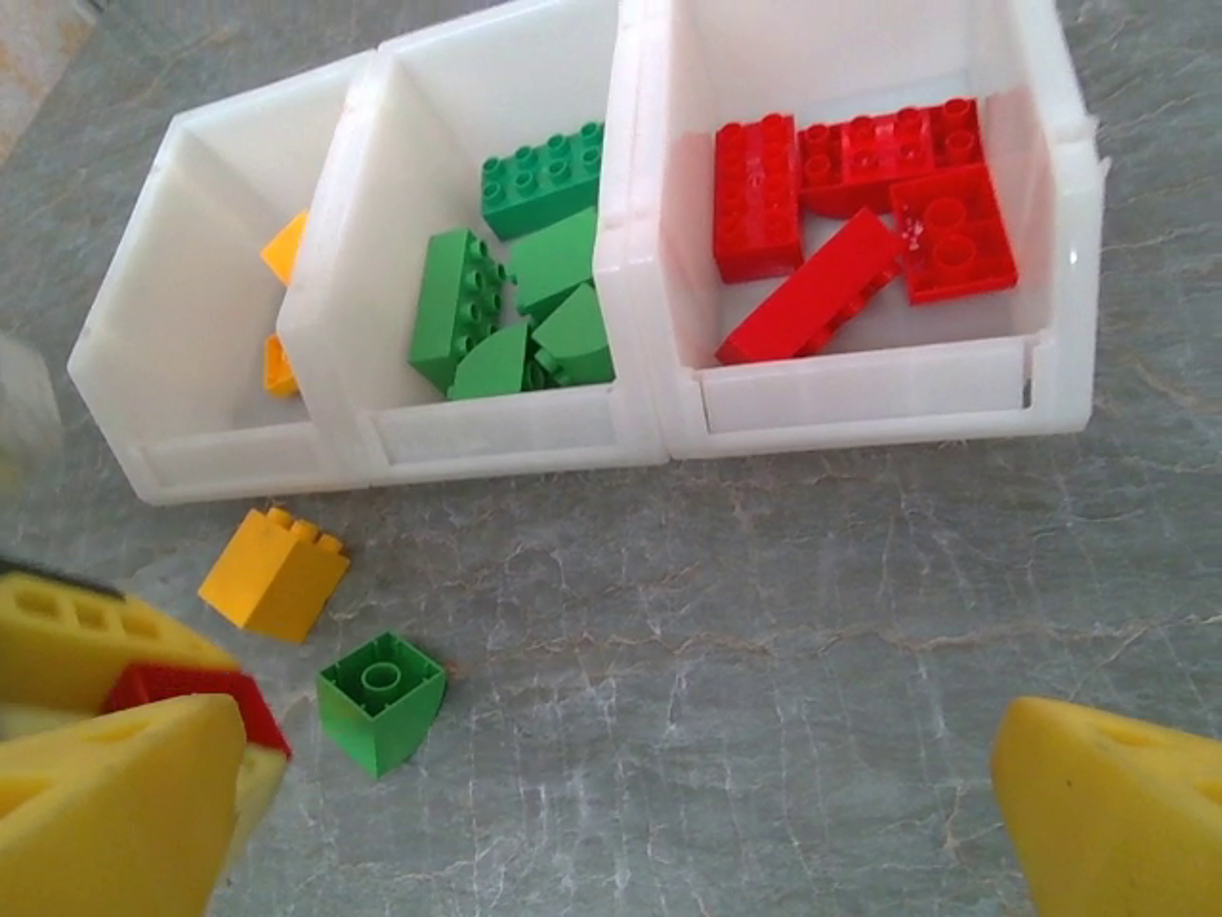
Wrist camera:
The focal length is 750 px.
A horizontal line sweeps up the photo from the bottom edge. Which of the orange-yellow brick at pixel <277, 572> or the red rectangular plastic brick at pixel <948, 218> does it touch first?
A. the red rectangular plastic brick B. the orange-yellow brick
B

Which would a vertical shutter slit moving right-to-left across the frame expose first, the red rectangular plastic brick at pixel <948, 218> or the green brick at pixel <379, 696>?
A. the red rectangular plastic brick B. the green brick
A

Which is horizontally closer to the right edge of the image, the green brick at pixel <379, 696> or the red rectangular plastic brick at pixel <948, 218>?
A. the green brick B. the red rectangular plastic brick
B

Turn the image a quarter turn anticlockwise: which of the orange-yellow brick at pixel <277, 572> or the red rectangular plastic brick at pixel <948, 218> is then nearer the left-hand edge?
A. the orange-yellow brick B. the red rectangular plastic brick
B

